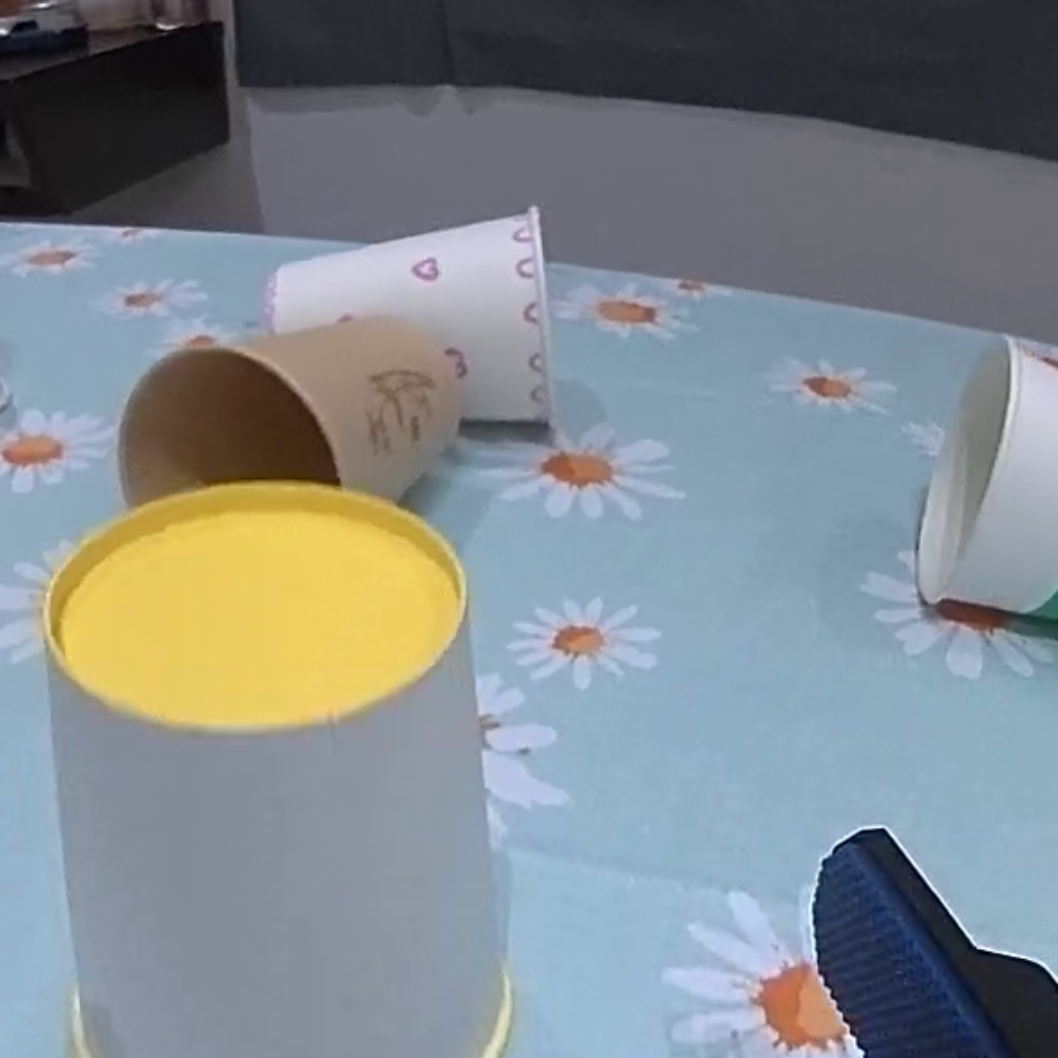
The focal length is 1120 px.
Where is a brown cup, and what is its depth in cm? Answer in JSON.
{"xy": [353, 407], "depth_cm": 27.3}
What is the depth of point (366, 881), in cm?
13.2
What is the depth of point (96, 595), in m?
0.141
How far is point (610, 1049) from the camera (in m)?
0.175
